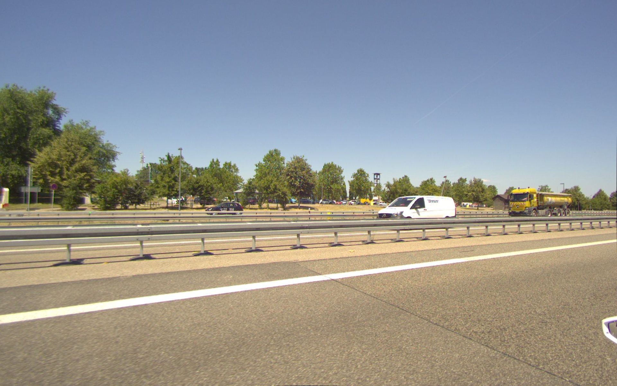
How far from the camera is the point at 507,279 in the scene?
5.83m

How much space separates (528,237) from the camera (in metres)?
12.2

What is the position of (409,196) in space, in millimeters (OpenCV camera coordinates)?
(18788, 179, 60263)

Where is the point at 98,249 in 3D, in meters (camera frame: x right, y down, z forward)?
(-5.18, 1.27, 7.72)

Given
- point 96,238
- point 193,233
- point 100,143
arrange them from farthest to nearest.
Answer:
point 100,143 > point 193,233 > point 96,238

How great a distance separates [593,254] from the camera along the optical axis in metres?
8.78

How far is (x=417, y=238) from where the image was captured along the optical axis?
11.2 m

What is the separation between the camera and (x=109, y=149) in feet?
216

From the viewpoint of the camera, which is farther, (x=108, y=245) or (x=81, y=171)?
(x=81, y=171)

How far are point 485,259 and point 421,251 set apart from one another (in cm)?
155

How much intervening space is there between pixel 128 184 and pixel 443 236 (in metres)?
37.9

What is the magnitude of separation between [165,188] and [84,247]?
33063 mm

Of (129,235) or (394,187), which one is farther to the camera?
(394,187)

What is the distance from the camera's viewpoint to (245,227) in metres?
8.04

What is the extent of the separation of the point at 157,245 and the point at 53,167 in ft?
120

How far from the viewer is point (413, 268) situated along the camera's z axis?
21.5 feet

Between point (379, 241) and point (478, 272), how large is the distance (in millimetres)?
4121

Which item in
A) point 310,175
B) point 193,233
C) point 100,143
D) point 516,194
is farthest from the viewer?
point 100,143

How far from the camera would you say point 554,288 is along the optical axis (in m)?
5.36

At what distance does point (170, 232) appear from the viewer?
705 cm

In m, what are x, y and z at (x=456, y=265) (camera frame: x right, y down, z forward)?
(3.17, 1.46, 6.89)

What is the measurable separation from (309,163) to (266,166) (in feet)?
75.7

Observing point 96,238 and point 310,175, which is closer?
point 96,238
